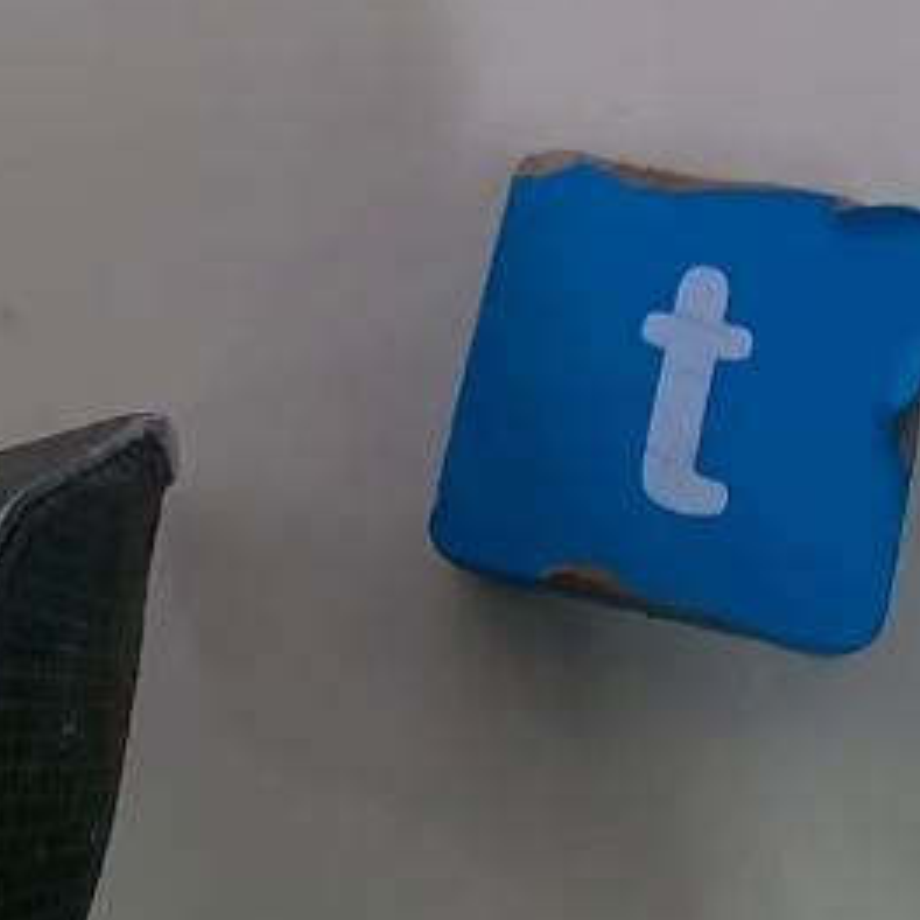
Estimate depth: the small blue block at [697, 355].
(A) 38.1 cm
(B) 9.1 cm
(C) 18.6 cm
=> (B) 9.1 cm
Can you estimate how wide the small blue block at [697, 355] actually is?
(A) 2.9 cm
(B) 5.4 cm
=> (A) 2.9 cm
